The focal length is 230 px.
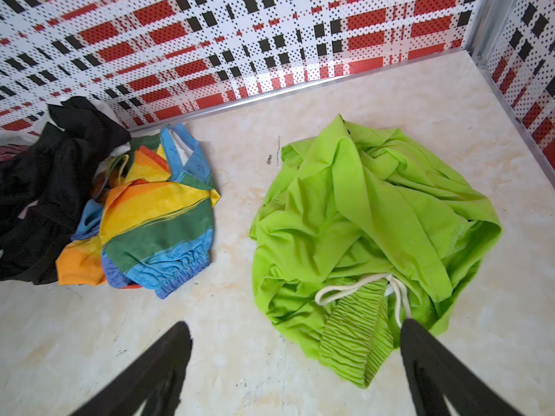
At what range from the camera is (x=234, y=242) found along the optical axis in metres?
0.369

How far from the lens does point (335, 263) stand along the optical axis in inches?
9.38

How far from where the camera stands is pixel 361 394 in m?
0.244

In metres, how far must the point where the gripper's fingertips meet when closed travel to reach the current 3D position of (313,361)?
0.214

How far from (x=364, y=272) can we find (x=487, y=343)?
147 millimetres

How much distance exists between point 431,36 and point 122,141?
2.020 feet

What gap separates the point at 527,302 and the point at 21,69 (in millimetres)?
894

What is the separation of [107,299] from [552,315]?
580mm

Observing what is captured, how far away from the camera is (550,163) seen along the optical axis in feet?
1.015

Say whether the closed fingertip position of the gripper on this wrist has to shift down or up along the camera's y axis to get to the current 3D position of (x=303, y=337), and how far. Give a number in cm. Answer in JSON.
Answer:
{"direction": "down", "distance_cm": 7.6}

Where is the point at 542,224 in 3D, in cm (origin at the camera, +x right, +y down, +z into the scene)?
(31.3, 1.8, 24.8)

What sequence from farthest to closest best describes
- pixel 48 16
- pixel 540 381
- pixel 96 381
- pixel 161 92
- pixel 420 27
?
1. pixel 161 92
2. pixel 48 16
3. pixel 420 27
4. pixel 96 381
5. pixel 540 381

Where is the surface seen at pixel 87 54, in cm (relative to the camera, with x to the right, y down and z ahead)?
(-36.3, -27.9, 48.1)

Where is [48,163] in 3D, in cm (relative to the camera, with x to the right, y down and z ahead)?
(-33.9, -6.2, 38.0)

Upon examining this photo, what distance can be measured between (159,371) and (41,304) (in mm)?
514

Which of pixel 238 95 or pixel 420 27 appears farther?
pixel 238 95

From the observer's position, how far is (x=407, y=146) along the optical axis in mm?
295

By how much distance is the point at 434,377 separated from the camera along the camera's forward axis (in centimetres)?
7.0

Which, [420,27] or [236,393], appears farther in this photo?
[420,27]

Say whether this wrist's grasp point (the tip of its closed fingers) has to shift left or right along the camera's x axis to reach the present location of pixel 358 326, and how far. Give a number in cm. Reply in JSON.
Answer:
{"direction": "right", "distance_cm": 7.1}

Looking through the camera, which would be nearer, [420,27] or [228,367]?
[228,367]

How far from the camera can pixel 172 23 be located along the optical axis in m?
0.431

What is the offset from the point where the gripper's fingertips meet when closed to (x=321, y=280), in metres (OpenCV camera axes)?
(0.040, 0.022, 0.148)

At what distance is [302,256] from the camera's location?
251 mm

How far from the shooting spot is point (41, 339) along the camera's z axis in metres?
0.407

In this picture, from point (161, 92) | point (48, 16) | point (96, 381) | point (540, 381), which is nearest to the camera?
point (540, 381)

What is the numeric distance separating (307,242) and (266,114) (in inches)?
11.91
